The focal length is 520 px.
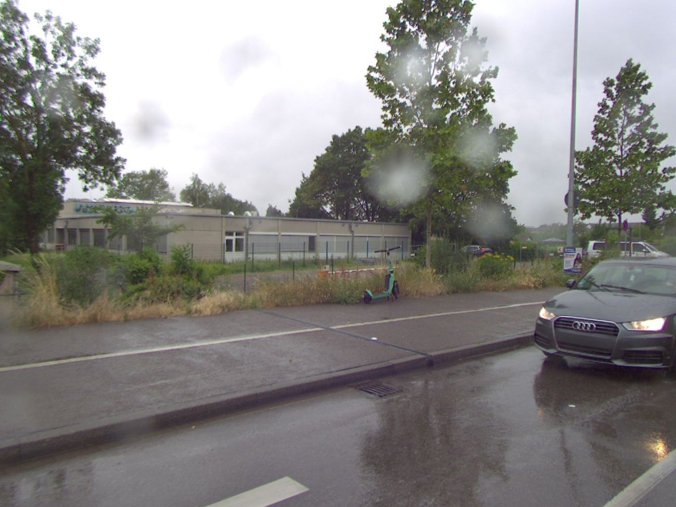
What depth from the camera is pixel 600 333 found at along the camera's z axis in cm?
637

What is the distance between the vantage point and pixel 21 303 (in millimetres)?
7123

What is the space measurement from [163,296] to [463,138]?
8101mm

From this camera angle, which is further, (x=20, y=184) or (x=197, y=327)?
(x=20, y=184)

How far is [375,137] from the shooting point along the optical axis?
14.1 metres

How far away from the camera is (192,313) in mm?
8686

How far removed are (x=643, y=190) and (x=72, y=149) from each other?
29892 millimetres

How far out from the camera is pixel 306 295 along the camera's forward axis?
1093 cm

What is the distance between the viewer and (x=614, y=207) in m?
21.8

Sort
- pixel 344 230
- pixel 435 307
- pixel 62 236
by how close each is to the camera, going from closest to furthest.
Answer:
pixel 435 307 → pixel 344 230 → pixel 62 236

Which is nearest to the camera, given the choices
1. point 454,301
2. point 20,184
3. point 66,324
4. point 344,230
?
point 66,324

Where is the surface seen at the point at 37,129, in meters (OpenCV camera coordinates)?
(-17.23, -6.84, 28.81)

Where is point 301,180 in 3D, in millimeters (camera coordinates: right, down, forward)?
(-5455, -10408, 77194)

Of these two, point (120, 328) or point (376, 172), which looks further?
point (376, 172)

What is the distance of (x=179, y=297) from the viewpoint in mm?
10284

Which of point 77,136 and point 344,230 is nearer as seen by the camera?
point 77,136

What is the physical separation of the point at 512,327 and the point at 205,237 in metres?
36.5

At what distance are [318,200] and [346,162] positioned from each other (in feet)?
20.9

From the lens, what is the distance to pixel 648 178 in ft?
68.9

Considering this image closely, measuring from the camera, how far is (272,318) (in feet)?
28.5

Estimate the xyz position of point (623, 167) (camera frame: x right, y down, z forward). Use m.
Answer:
(11.60, -3.40, 21.66)

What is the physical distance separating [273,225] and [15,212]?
2251cm

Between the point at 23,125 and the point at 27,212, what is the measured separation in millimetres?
5898
